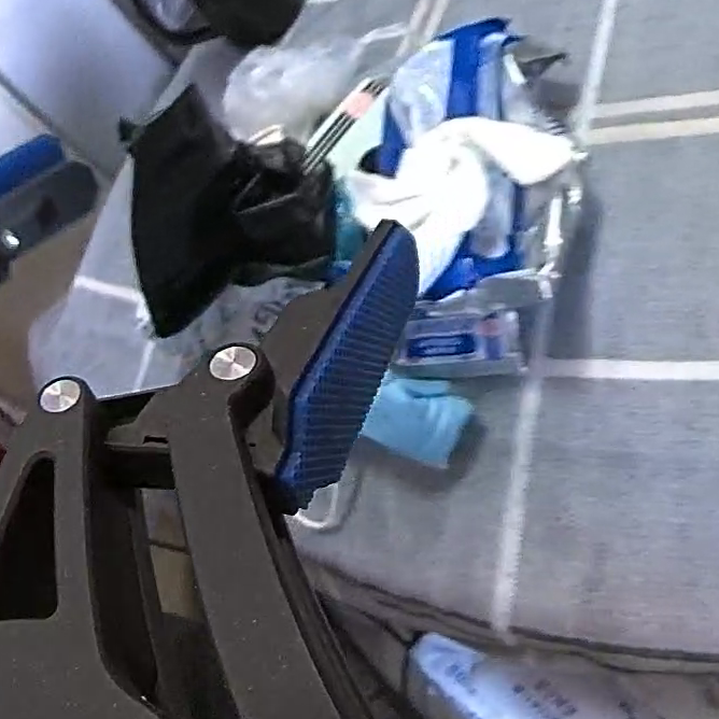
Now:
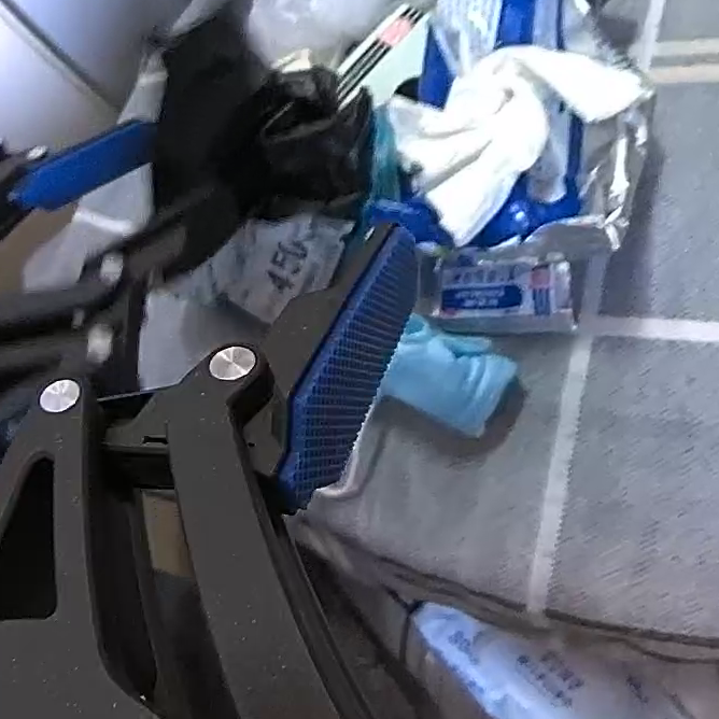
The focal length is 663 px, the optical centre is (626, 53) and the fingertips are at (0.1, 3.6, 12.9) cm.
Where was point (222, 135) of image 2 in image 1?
[201, 208]
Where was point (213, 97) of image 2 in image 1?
[191, 175]
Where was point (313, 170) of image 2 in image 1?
[284, 237]
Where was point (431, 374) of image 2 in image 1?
[394, 414]
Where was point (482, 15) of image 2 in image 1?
[432, 89]
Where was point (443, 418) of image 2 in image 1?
[409, 453]
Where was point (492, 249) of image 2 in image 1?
[441, 301]
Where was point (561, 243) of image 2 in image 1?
[501, 295]
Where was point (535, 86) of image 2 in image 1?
[477, 154]
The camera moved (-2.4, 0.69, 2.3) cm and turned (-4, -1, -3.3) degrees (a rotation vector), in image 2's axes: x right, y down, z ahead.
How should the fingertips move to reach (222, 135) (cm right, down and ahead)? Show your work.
Match in image 1: (201, 208)
Lens distortion: too large to triangulate
Depth ≈ 18.8 cm
Right of the camera ≈ -13.3 cm
Down from the camera ≈ 2.7 cm
From the fingertips = (right, down, depth) − fingertips = (-13.3, 2.7, 18.8) − (0.1, 3.6, 12.9) = (-13.4, -0.9, 5.9) cm
Between the fingers? no
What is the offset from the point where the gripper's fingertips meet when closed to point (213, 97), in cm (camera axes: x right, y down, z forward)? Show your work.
Match in image 1: (191, 175)
Lens distortion: too large to triangulate
Depth ≈ 19.0 cm
Right of the camera ≈ -13.8 cm
Down from the camera ≈ 1.5 cm
From the fingertips = (right, down, depth) − fingertips = (-13.8, 1.5, 19.0) − (0.1, 3.6, 12.9) = (-13.9, -2.1, 6.1) cm
Between the fingers? no
